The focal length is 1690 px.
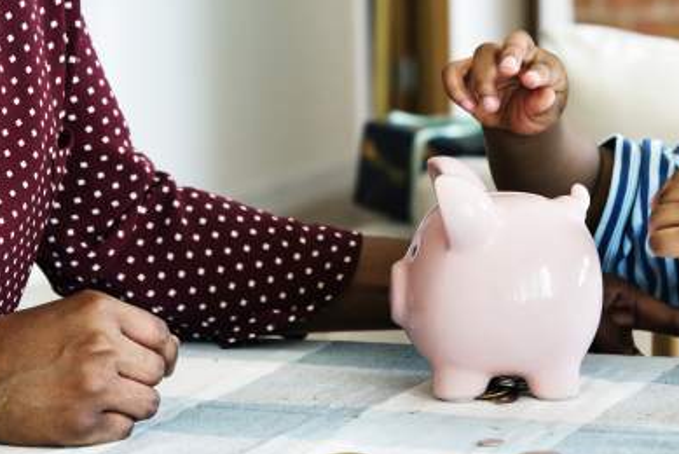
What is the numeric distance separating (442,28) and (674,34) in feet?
2.41

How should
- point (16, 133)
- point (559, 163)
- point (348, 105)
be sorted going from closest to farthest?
1. point (16, 133)
2. point (559, 163)
3. point (348, 105)

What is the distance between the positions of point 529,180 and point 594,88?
2.93ft

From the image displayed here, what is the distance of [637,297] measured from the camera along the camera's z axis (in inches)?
54.8

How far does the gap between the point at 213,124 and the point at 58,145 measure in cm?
333

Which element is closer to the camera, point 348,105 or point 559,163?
point 559,163

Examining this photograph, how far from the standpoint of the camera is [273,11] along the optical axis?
196 inches

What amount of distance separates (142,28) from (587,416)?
331cm

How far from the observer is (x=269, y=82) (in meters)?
5.00

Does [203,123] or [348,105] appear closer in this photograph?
[203,123]

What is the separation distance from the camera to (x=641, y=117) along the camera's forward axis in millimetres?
2264

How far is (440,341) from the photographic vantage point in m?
1.05

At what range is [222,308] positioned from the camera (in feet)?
4.21

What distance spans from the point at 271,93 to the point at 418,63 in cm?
93

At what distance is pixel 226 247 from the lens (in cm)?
132

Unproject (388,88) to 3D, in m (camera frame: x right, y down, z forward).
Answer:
(0.17, -0.48, 5.82)

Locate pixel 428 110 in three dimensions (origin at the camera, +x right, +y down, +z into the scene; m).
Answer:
(0.30, -0.39, 5.64)

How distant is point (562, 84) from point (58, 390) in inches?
21.8

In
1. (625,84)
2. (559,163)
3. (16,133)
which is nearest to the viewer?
(16,133)

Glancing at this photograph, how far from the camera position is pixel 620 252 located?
59.2 inches

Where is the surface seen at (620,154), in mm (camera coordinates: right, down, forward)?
(252, -65, 1509)

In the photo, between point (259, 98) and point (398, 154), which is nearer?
point (398, 154)

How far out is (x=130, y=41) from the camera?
4.13 meters
